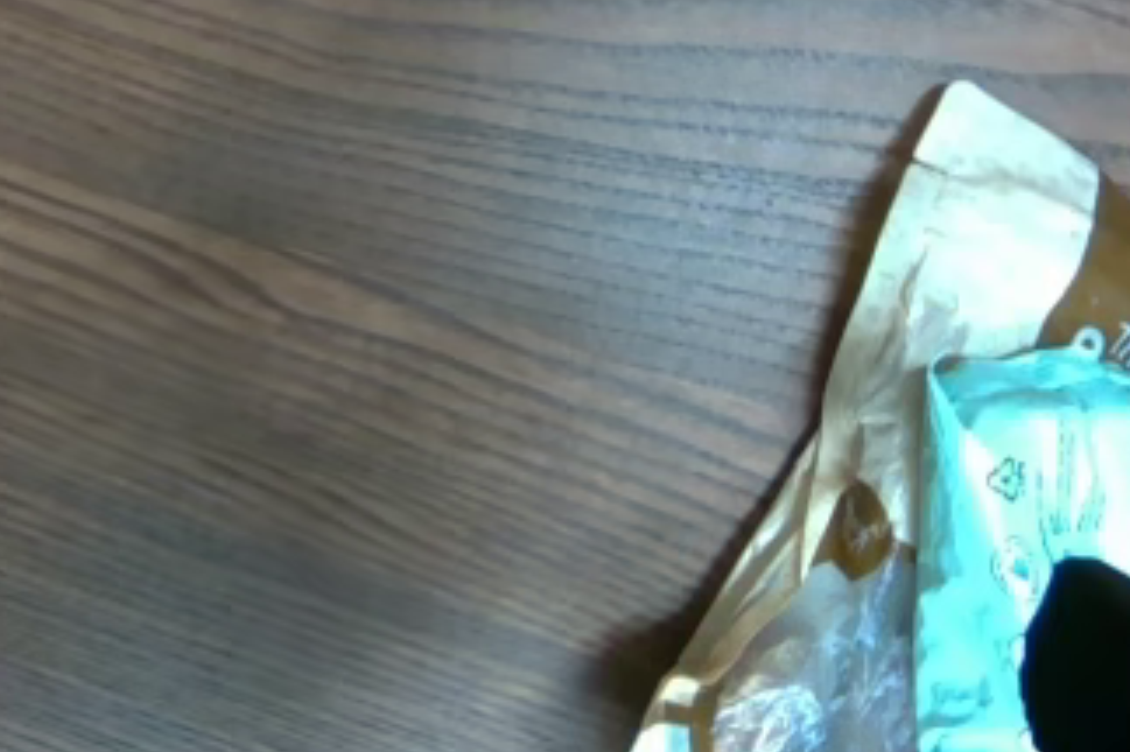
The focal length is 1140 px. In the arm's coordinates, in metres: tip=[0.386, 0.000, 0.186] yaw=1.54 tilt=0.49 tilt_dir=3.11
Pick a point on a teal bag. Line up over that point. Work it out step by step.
Teal bag: pixel (1103, 508)
Spot straight below the gripper: (453, 370)
Gap right in the image ≈ 0.138 m
Gap up in the image ≈ -0.022 m
Image right, in the arm's axes = (cos(yaw), sin(yaw)) = (cos(1.54), sin(1.54)) = (0.031, 1.000)
Image up, in the arm's axes = (-sin(yaw), cos(yaw)) = (-1.000, 0.031)
Move = gap right × image right + gap up × image up = 0.138 × (0.031, 1.000) + (-0.022) × (-1.000, 0.031) = (0.026, 0.137) m
Goal = tip + move = (0.386, 0.000) + (0.026, 0.137) = (0.412, 0.137) m
Distance to move = √(0.026² + 0.137²) = 0.139 m
Already lined up (within 0.02 m)? 0.139 ≥ 0.02, so no
